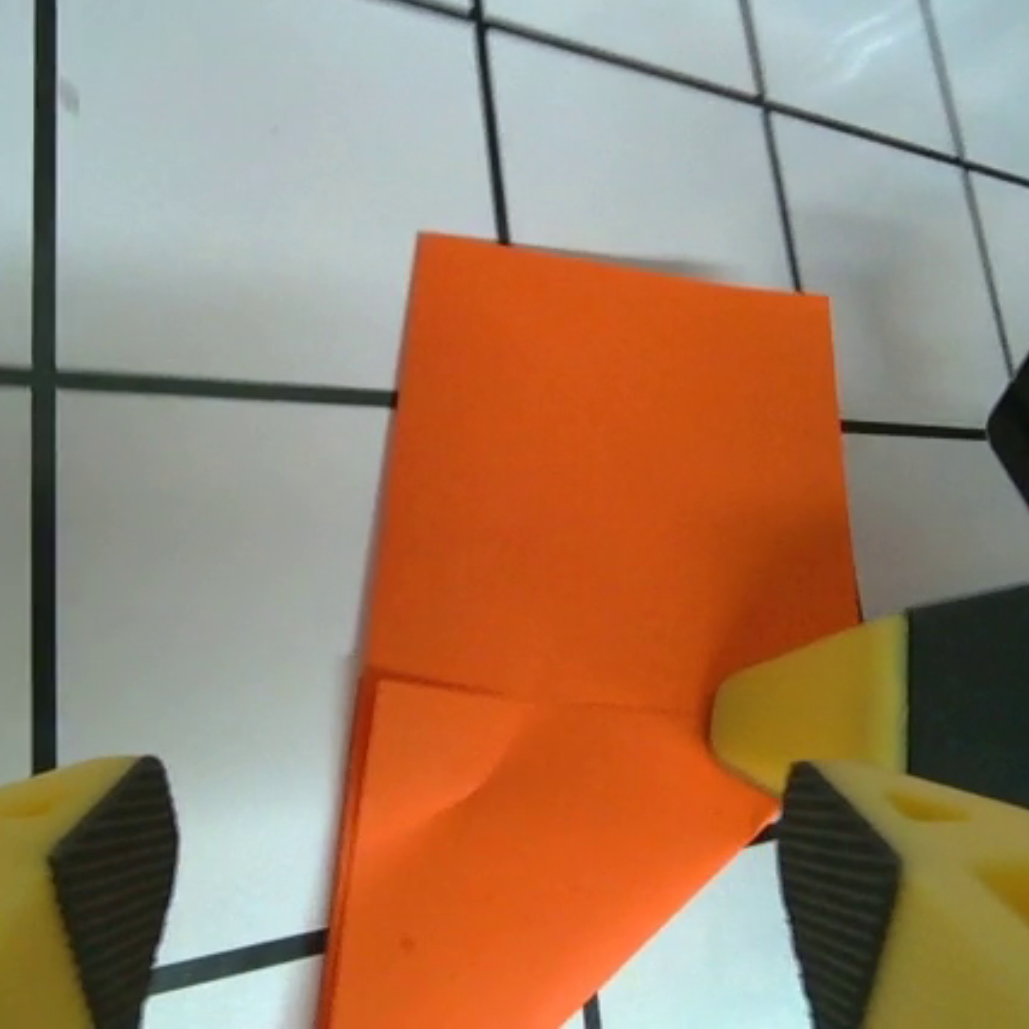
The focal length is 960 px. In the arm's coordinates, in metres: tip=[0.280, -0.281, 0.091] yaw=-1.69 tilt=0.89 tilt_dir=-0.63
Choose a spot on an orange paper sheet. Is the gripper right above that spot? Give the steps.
Orange paper sheet: at (615, 528)
Where the gripper would land: (218, 775)
Offset right in the picture: about 0.084 m
Offset up in the picture: about 0.051 m
Picture right, in the arm's axes = (cos(yaw), sin(yaw)) = (cos(-1.69), sin(-1.69)) = (-0.119, -0.993)
Picture up, in the arm's axes = (-sin(yaw), cos(yaw)) = (0.993, -0.119)
Move = offset right * picture right + offset up * picture up = 0.084 * (-0.119, -0.993) + 0.051 * (0.993, -0.119) = (0.041, -0.089) m
Target = tip + move = (0.280, -0.281) + (0.041, -0.089) = (0.321, -0.370) m
Distance to move = sqrt(0.041^2 + (-0.089)^2) = 0.098 m
Lined up (within 0.02 m)? 0.098 >= 0.02, so no
